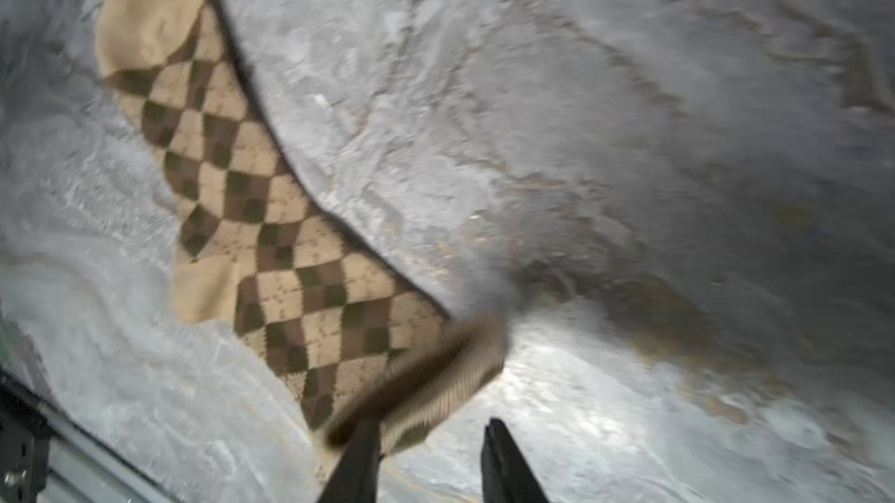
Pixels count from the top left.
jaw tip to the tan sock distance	0.105 m
